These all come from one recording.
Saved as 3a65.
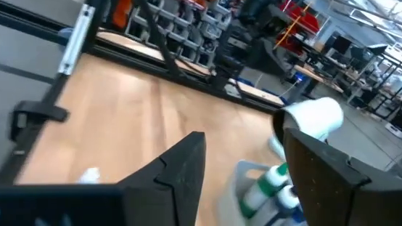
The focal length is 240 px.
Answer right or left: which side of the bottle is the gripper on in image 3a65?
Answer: left
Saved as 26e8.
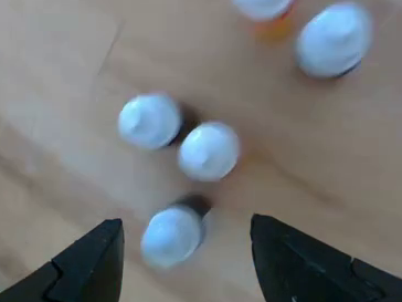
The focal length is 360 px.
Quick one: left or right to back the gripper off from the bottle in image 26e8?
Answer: left
